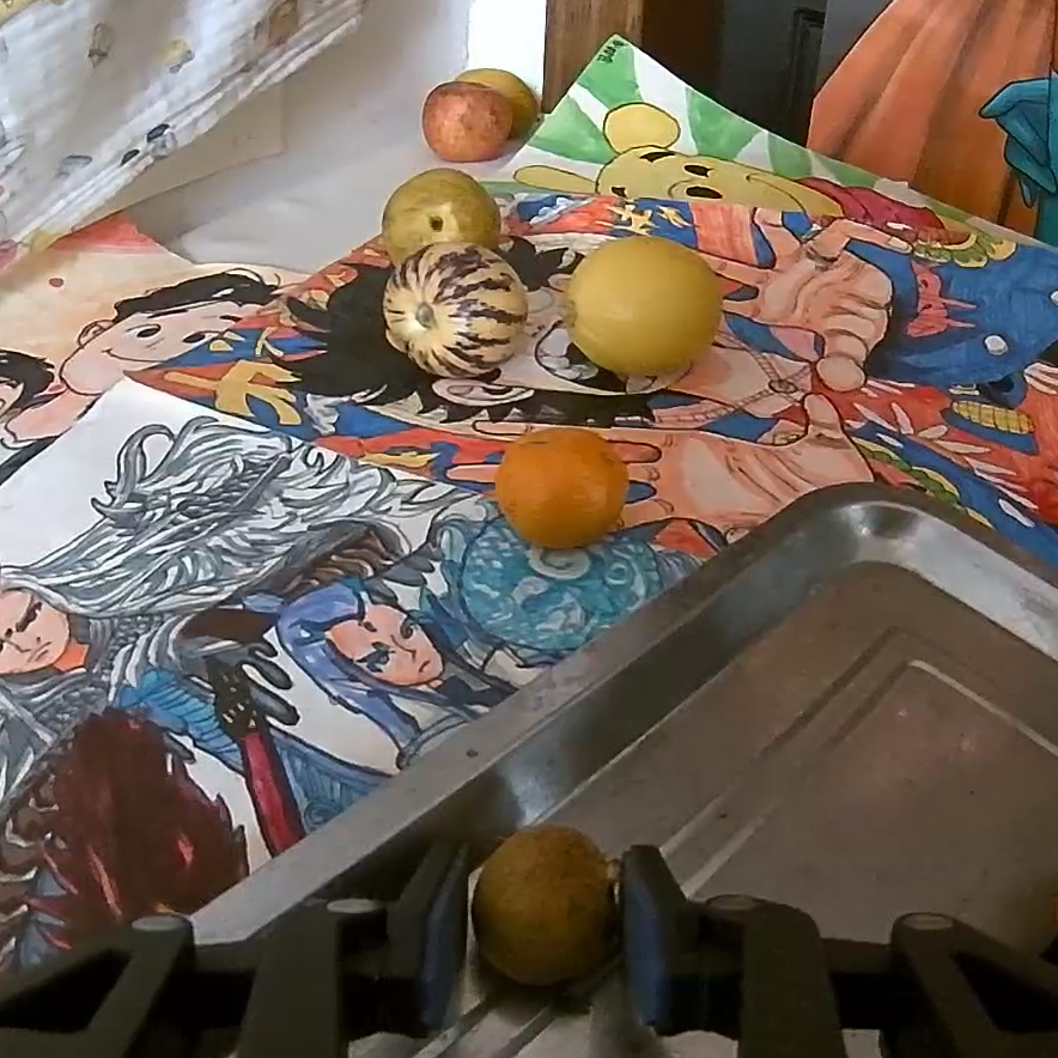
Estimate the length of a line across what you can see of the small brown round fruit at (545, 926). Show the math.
Actual size ≈ 3.0 cm
Edges: (545, 825), (545, 993)
Apparent size = 993 - 825 = 168 px
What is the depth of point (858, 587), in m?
0.240
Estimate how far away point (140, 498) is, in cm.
25.4
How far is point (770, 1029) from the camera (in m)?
0.075
